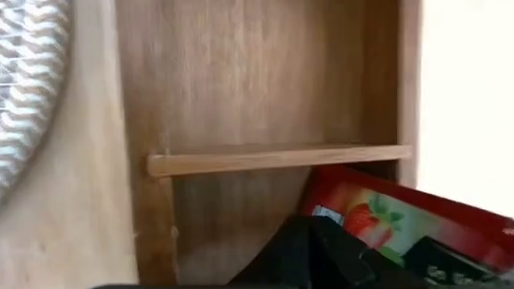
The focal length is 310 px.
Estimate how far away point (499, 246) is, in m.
0.07
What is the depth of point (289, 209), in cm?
12.1
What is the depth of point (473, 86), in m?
0.17
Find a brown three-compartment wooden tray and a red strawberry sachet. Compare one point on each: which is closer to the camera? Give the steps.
Brown three-compartment wooden tray: at (269, 78), depth: about 11.6 cm
Red strawberry sachet: at (458, 243), depth: about 8.0 cm
Depths: 8.0 < 11.6
Answer: red strawberry sachet
